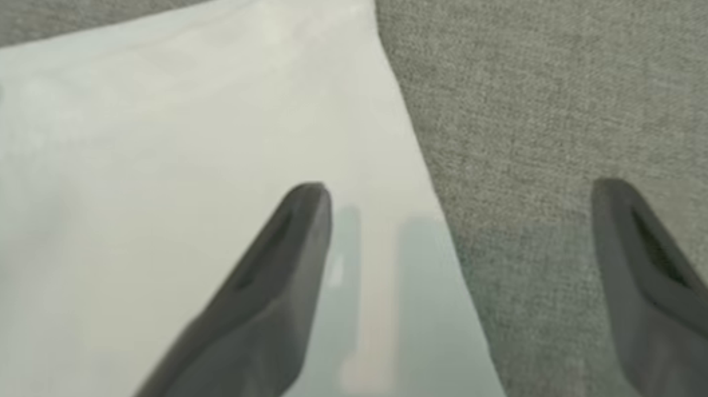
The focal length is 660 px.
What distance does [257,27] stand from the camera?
14.0cm

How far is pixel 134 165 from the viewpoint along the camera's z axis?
13.5 cm

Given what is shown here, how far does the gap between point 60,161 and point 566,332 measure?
0.103m

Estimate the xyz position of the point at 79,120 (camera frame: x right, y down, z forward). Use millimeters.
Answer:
(-54, -16, 136)

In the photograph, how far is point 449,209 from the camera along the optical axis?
0.132m

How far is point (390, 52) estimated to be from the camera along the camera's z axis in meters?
0.138

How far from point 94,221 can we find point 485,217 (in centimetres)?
7.5

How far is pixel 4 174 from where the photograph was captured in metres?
0.134

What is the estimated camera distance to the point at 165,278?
0.426 ft

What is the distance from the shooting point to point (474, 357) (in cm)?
12.5

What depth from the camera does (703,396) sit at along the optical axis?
0.231ft

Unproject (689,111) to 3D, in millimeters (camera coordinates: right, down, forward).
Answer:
(71, -18, 131)

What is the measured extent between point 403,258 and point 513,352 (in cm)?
2.7

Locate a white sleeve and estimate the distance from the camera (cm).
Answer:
(86, 201), 13.3 cm

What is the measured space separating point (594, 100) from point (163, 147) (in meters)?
0.089
